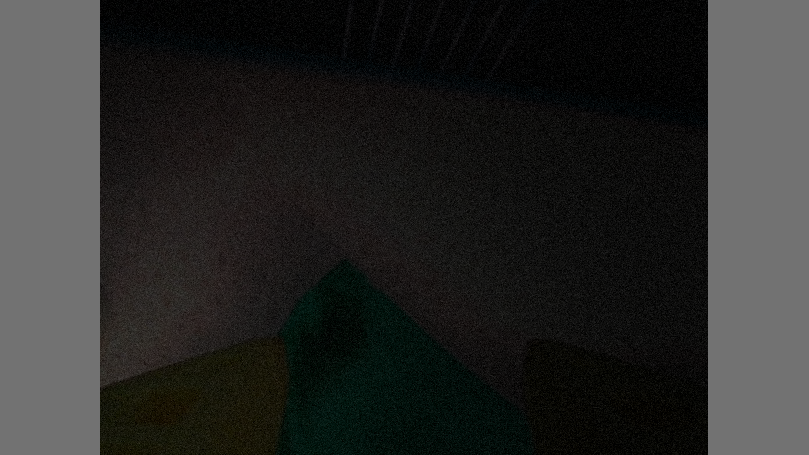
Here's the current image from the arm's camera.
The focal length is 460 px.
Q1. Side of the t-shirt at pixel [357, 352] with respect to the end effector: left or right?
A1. Left.

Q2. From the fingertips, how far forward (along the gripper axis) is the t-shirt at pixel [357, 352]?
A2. 11.8cm.

